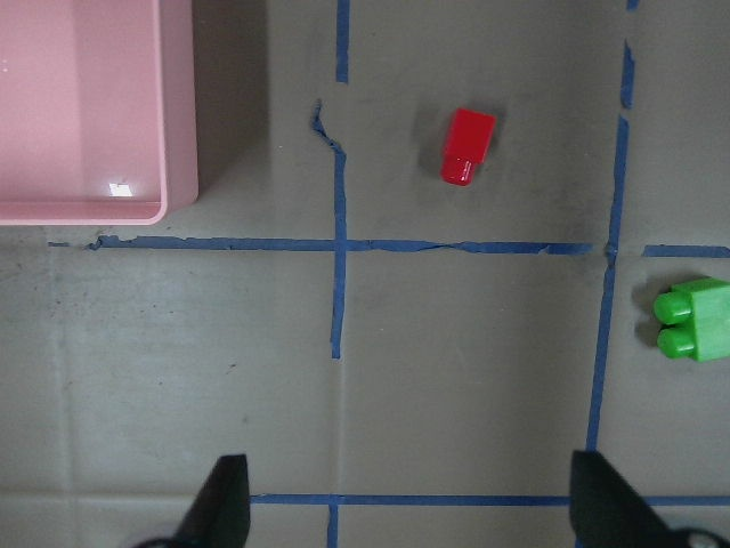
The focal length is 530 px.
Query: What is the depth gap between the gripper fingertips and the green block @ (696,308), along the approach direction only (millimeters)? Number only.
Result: 284
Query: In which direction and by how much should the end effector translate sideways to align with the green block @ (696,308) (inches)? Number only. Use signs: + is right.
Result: 10.3
